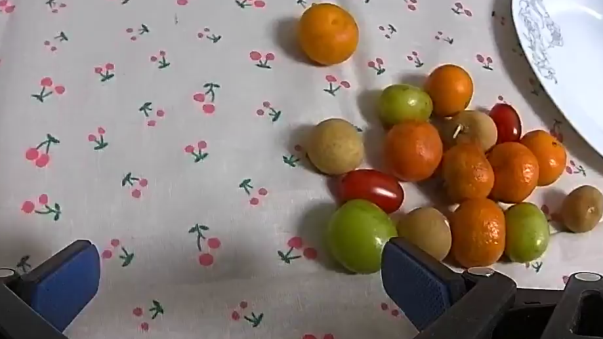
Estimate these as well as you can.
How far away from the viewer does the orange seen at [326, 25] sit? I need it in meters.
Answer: Approximately 0.258 meters.
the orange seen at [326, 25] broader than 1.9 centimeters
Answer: Yes.
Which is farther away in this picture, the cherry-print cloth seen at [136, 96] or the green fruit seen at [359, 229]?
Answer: The cherry-print cloth.
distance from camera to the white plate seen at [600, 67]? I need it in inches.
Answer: Approximately 12.4 inches.
